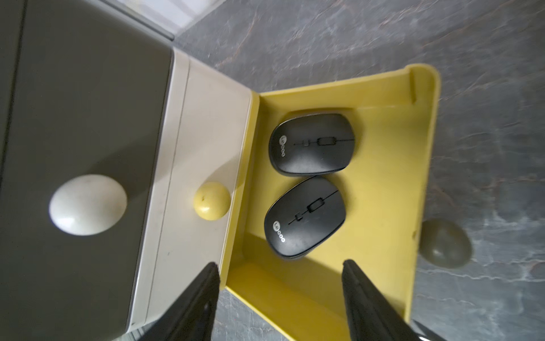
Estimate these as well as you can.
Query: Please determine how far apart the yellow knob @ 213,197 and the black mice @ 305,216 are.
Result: Approximately 8.7 cm
